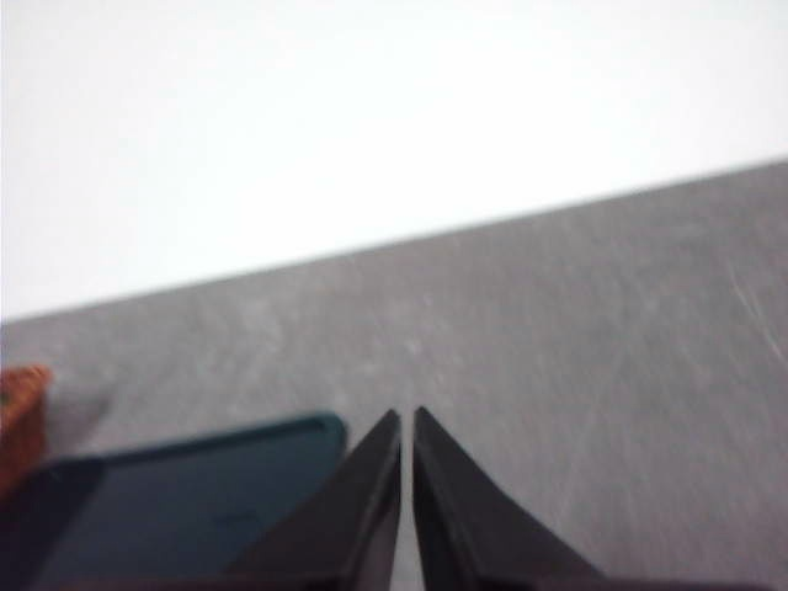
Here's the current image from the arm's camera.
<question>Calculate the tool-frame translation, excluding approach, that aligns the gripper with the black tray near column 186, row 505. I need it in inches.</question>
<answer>The gripper should go 5.9 in left and 7.9 in down.</answer>
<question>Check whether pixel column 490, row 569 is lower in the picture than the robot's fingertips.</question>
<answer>Yes.</answer>
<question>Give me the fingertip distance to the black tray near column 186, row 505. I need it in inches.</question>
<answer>The gap is 12.7 in.</answer>
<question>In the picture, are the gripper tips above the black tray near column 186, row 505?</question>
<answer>Yes.</answer>
